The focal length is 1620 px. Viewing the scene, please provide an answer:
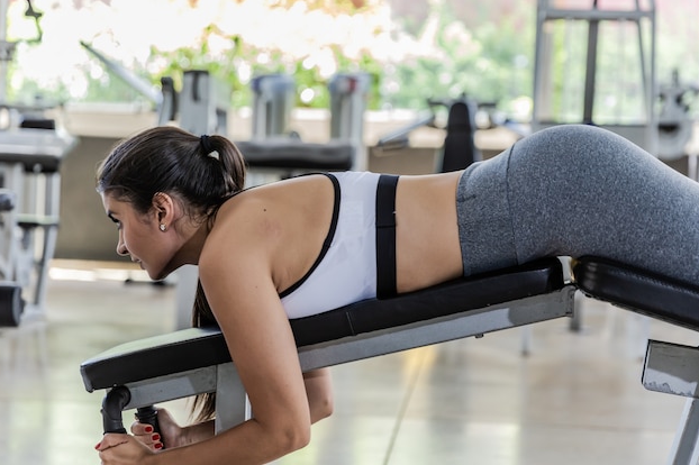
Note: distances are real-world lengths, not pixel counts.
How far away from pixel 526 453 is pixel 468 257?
142 cm

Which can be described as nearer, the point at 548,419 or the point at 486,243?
the point at 486,243

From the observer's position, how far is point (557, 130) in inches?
88.3

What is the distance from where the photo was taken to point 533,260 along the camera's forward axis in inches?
87.3

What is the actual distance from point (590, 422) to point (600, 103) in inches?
204

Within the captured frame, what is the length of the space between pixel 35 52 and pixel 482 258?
22.2ft

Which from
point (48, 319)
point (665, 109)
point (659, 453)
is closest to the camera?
point (659, 453)

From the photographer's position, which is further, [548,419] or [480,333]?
[548,419]

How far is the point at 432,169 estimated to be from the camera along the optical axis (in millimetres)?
9224

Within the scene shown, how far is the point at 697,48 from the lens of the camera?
29.8 ft

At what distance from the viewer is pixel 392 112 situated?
367 inches

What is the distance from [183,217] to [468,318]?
16.0 inches

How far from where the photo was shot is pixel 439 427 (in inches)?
154

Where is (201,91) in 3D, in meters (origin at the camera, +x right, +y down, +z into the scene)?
(-0.50, -0.47, 5.45)

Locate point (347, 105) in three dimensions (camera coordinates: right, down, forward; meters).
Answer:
(-0.01, -0.57, 7.22)

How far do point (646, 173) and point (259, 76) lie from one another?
5872 millimetres

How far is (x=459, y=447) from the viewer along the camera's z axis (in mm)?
3621

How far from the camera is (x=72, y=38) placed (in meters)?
8.37

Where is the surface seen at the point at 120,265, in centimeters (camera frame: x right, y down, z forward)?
(-130, 19, 922)

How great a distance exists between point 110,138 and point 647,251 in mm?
7398

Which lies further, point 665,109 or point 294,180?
point 665,109

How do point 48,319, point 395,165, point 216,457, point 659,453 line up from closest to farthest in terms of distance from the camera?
point 216,457
point 659,453
point 48,319
point 395,165

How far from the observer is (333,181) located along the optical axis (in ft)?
7.37
